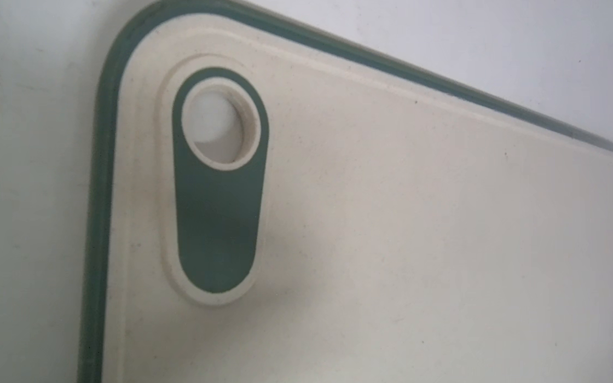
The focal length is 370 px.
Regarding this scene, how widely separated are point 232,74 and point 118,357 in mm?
89

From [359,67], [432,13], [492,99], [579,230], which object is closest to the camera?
[359,67]

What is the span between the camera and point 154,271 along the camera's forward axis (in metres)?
0.103

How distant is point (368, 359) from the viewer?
14.8 centimetres

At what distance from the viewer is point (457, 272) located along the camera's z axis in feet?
0.607

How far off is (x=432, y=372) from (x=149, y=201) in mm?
141

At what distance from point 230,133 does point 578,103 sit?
0.267 meters

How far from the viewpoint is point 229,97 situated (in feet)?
0.402

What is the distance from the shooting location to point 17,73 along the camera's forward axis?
0.286 ft

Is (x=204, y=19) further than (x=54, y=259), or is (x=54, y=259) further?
(x=204, y=19)

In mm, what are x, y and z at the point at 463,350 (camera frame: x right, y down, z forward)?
(72, 71, 183)

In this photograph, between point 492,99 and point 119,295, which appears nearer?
point 119,295

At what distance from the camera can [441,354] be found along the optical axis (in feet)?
0.570

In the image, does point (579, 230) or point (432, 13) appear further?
point (579, 230)

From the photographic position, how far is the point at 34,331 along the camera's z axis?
8.4 centimetres

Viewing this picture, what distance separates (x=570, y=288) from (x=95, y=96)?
28.0cm

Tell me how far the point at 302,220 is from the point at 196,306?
4.8cm

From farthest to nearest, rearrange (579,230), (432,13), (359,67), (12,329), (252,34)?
(579,230) > (432,13) > (359,67) > (252,34) > (12,329)

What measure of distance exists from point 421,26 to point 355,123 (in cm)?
6.7

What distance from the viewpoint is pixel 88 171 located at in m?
0.095

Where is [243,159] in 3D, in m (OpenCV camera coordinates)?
(-0.022, -0.010, 0.121)

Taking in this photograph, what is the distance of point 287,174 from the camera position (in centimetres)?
13.3

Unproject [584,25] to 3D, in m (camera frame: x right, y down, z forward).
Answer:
(0.198, -0.111, 0.305)
